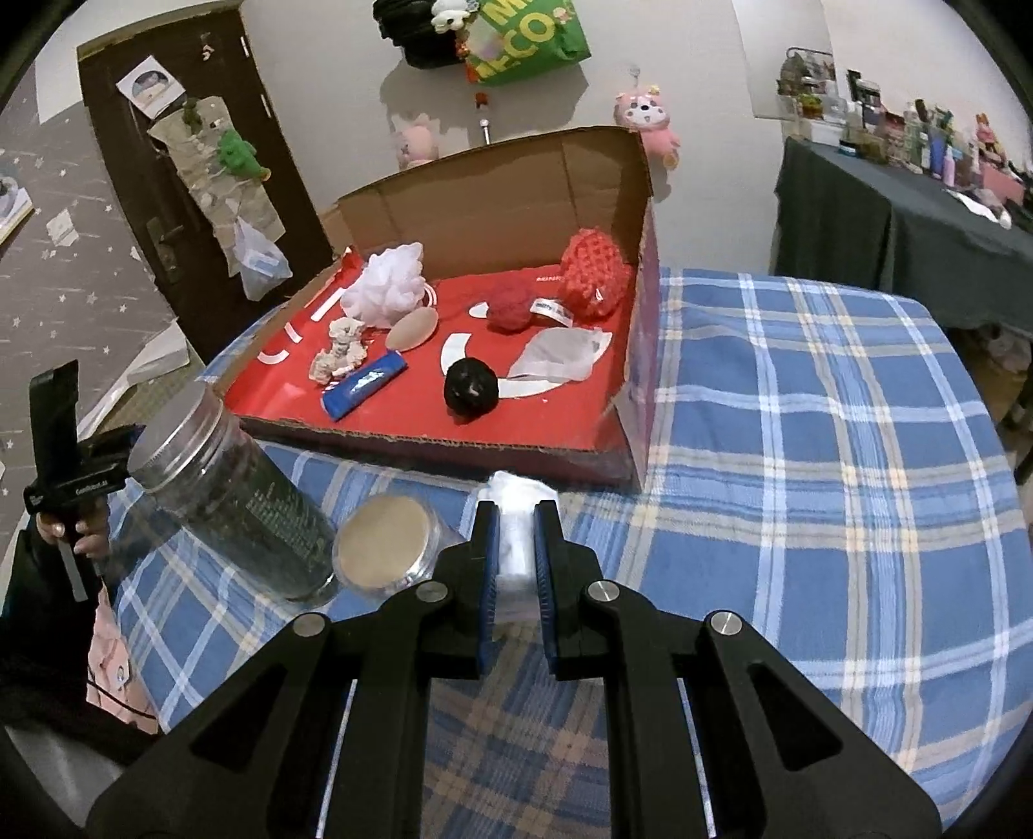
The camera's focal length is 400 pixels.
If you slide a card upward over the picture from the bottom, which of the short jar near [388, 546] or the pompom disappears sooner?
the short jar
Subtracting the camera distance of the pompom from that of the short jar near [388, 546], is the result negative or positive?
negative
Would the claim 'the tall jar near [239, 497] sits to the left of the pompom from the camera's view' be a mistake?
no
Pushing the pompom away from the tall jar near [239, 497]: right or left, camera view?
right
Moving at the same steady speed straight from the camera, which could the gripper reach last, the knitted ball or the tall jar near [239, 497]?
the knitted ball
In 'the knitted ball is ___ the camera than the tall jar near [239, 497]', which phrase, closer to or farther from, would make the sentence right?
farther from
